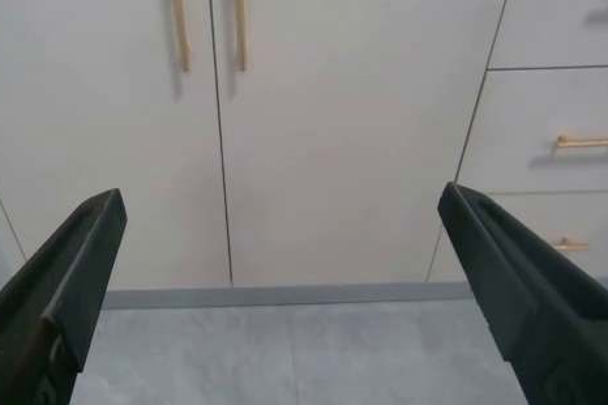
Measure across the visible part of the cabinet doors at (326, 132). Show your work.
Physical size ~ 39.6 cm
Opposite edges: (223, 132), (465, 132)
Size in pixels = 465 - 223 = 242 px
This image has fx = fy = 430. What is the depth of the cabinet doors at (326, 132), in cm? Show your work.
Depth = focal length * physical size / size in pixels = 430 * 39.6 / 242 = 70.4 cm
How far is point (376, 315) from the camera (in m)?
0.986
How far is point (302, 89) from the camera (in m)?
0.656
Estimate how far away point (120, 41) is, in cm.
60.8
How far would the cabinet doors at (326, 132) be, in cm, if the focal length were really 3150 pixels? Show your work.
Depth = focal length * physical size / size in pixels = 3150 * 39.6 / 242 = 515.5 cm
